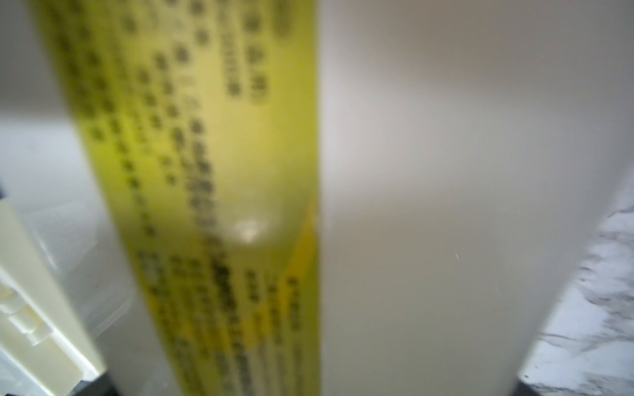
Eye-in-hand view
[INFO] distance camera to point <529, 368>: 157 mm.
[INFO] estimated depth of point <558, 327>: 140 mm.
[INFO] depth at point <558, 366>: 151 mm.
